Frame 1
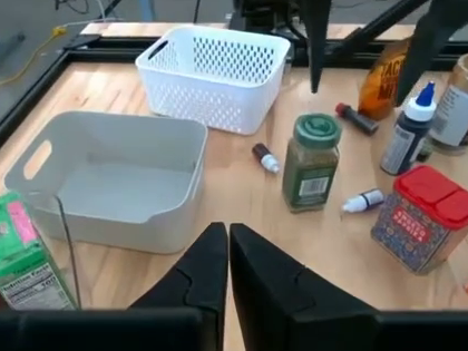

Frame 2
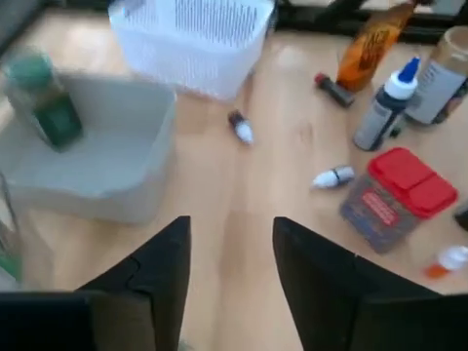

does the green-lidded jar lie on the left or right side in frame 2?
Left
